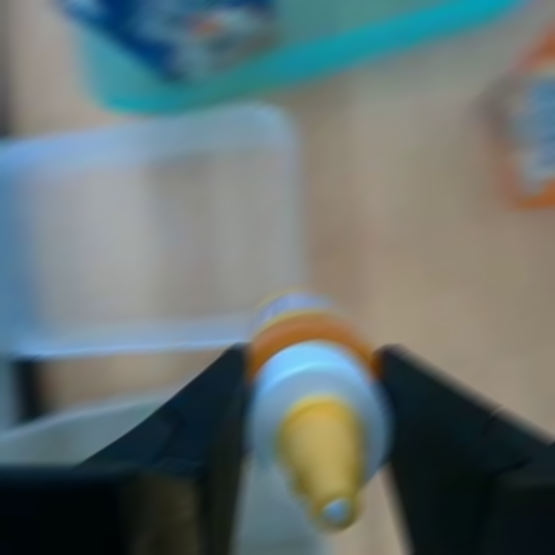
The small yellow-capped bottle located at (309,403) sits 2.0 centimetres from the gripper's fingertips.
